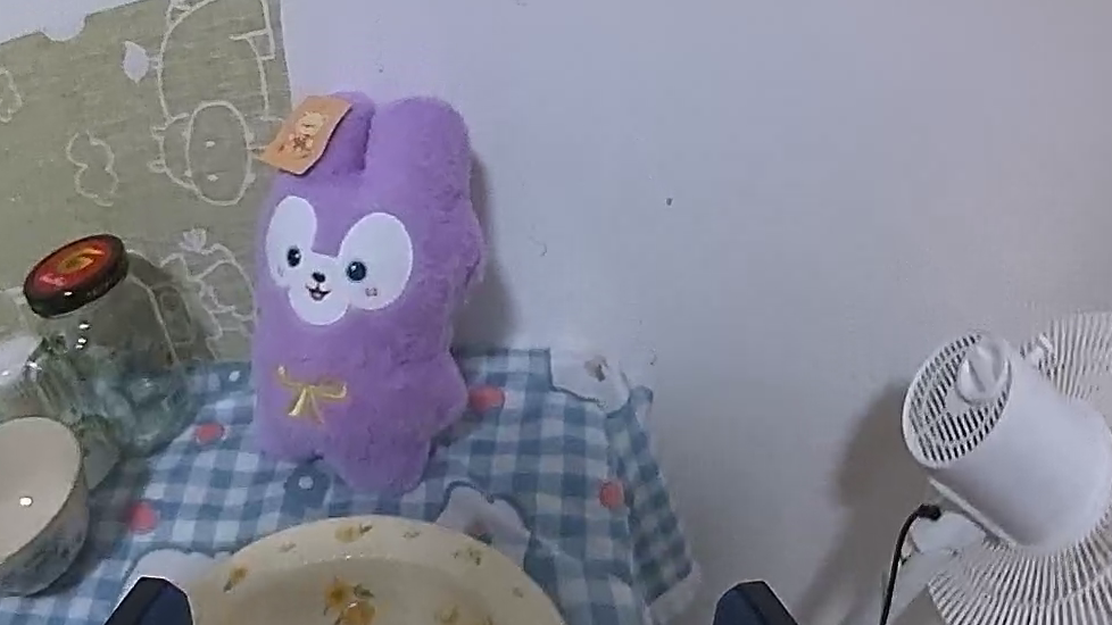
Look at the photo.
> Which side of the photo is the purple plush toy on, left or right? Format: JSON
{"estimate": "left"}
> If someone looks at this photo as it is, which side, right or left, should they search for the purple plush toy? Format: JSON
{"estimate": "left"}
